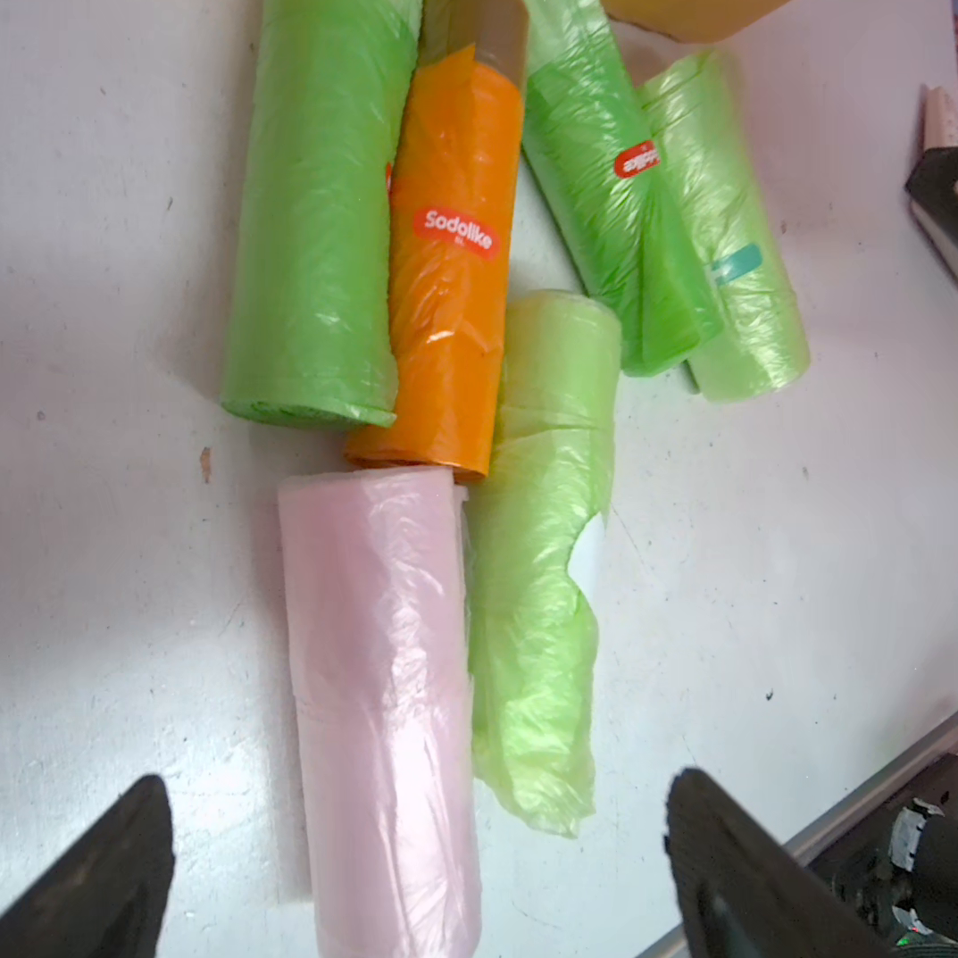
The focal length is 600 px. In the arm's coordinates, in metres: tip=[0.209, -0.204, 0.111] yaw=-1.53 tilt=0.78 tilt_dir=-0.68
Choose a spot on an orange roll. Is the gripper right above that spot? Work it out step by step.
Orange roll: pixel (454, 170)
Where the gripper would land: (233, 679)
Offset right in the picture ≈ 0.050 m
Offset up in the picture ≈ 0.142 m
Picture right, in the arm's axes = (cos(yaw), sin(yaw)) = (cos(-1.53), sin(-1.53)) = (0.041, -0.999)
Picture up, in the arm's axes = (-sin(yaw), cos(yaw)) = (0.999, 0.041)
Move = offset right × picture right + offset up × picture up = 0.050 × (0.041, -0.999) + 0.142 × (0.999, 0.041) = (0.144, -0.044) m
Goal = tip + move = (0.209, -0.204) + (0.144, -0.044) = (0.353, -0.248) m
Distance to move = √(0.144² + (-0.044)²) = 0.151 m
Lined up (within 0.02 m)? 0.151 ≥ 0.02, so no
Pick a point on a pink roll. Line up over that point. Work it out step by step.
Pink roll: pixel (371, 541)
Where the gripper would land: (233, 679)
Offset right in the picture ≈ 0.023 m
Offset up in the picture ≈ 0.039 m
Picture right, in the arm's axes = (cos(yaw), sin(yaw)) = (cos(-1.53), sin(-1.53)) = (0.041, -0.999)
Picture up, in the arm's axes = (-sin(yaw), cos(yaw)) = (0.999, 0.041)
Move = offset right × picture right + offset up × picture up = 0.023 × (0.041, -0.999) + 0.039 × (0.999, 0.041) = (0.040, -0.021) m
Goal = tip + move = (0.209, -0.204) + (0.040, -0.021) = (0.249, -0.225) m
Distance to move = √(0.040² + (-0.021)²) = 0.045 m
Lined up before the move (within 0.02 m)? 0.045 ≥ 0.02, so no
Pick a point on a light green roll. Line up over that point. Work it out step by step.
Light green roll: pixel (746, 362)
Where the gripper would land: (233, 679)
Offset right in the picture ≈ 0.213 m
Offset up in the picture ≈ 0.109 m
Picture right, in the arm's axes = (cos(yaw), sin(yaw)) = (cos(-1.53), sin(-1.53)) = (0.041, -0.999)
Picture up, in the arm's axes = (-sin(yaw), cos(yaw)) = (0.999, 0.041)
Move = offset right × picture right + offset up × picture up = 0.213 × (0.041, -0.999) + 0.109 × (0.999, 0.041) = (0.118, -0.208) m
Goal = tip + move = (0.209, -0.204) + (0.118, -0.208) = (0.327, -0.412) m
Distance to move = √(0.118² + (-0.208)²) = 0.239 m
Lined up before the move (within 0.02 m)? 0.239 ≥ 0.02, so no
